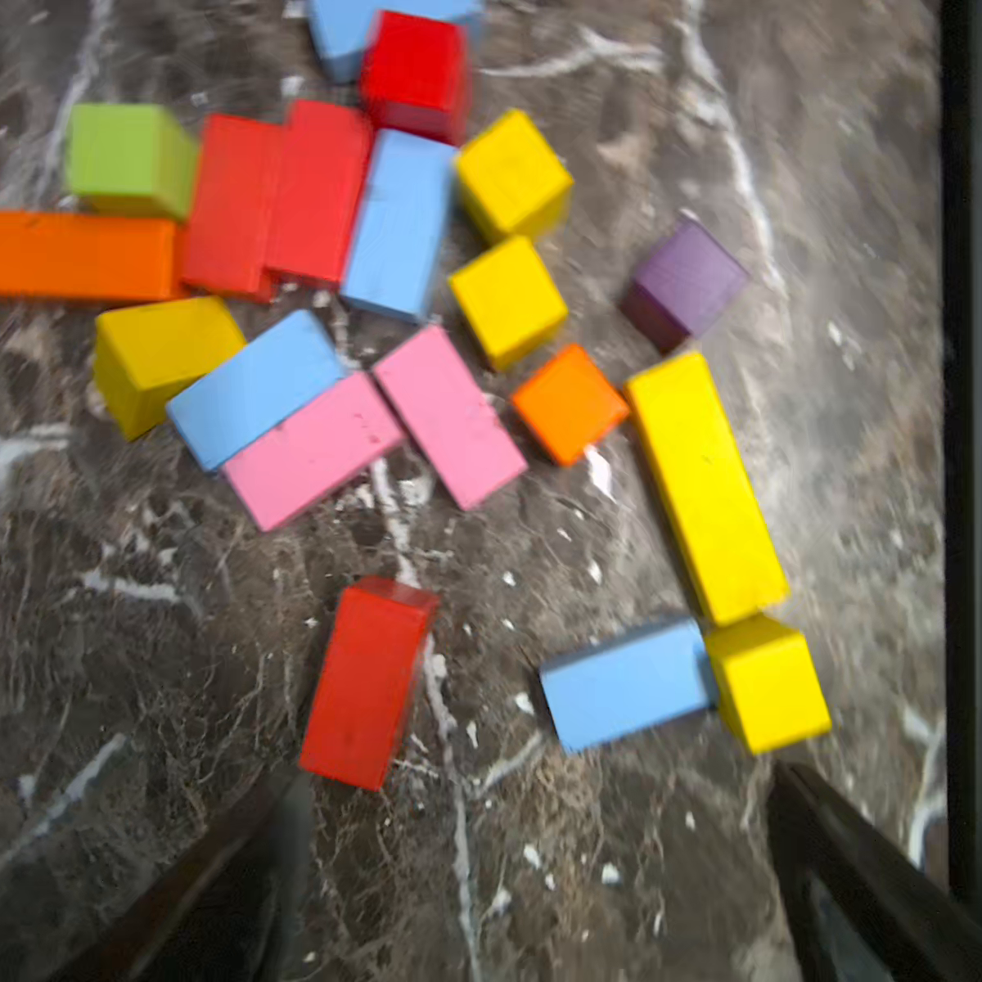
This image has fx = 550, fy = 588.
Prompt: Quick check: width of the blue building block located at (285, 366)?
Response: roughly 28 mm

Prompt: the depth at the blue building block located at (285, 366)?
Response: roughly 199 mm

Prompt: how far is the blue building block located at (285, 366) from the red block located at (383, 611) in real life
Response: roughly 90 mm

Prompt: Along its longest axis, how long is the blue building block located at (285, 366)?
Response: roughly 62 mm

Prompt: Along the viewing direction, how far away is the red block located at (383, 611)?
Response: roughly 184 mm

